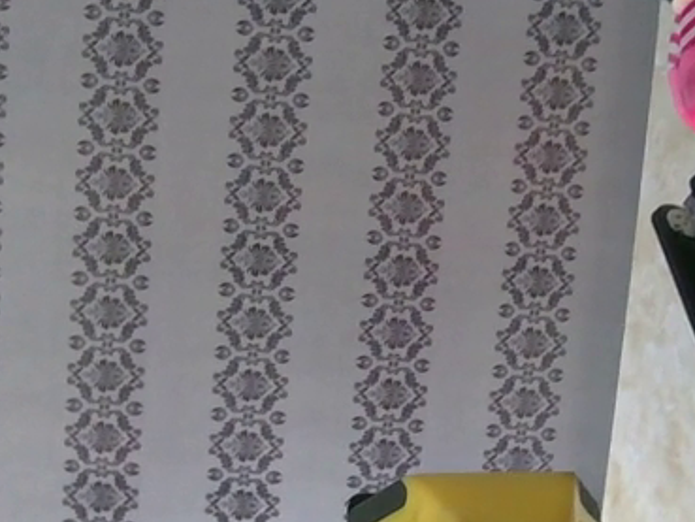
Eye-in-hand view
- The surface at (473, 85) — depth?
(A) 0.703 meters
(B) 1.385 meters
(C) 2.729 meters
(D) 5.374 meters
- (A)
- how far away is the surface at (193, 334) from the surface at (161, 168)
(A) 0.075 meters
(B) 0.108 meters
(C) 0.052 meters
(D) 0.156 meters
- (D)
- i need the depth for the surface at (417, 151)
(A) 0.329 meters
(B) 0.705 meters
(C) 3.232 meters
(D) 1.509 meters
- (B)
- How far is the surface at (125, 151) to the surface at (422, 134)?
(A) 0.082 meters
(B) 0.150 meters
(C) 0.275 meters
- (C)
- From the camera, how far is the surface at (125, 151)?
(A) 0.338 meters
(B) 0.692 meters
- (B)
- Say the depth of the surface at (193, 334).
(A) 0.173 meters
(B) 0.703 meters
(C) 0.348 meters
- (B)
